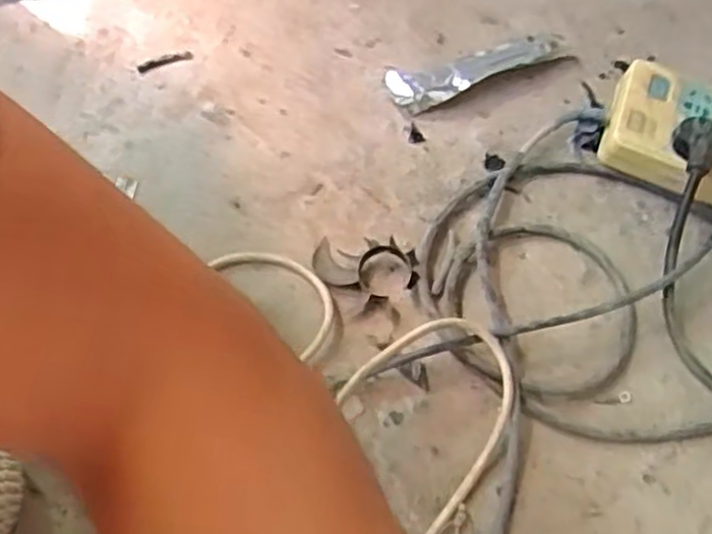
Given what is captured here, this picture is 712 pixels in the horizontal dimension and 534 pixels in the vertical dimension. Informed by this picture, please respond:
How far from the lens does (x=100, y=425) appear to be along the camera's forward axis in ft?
0.535

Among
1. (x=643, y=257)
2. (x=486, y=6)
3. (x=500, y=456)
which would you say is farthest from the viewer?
(x=486, y=6)

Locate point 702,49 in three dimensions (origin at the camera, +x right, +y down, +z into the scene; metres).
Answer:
(0.323, -0.203, 0.747)

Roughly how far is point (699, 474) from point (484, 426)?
147mm

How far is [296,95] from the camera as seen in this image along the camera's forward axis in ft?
2.187

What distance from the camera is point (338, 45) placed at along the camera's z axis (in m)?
0.707

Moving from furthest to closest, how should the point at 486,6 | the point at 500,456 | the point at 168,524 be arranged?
the point at 486,6
the point at 500,456
the point at 168,524

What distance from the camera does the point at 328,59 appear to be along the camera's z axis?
2.270 ft

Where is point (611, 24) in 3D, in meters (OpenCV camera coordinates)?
(0.237, -0.225, 0.739)

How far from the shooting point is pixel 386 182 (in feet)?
2.095

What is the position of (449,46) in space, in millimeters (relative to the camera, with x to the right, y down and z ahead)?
(84, -201, 715)

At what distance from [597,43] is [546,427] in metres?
0.366

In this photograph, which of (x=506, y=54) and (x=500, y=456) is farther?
(x=506, y=54)

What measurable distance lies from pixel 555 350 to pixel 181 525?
448 mm

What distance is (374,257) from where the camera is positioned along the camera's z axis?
59.7 cm

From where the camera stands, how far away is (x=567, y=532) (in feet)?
1.696

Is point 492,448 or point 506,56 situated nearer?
point 492,448

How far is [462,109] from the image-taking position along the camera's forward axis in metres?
0.676

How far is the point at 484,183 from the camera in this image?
639 mm

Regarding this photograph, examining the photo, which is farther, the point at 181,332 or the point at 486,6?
the point at 486,6

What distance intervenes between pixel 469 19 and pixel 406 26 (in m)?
0.060

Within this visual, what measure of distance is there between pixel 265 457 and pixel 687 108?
0.567m

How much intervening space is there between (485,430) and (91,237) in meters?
0.413
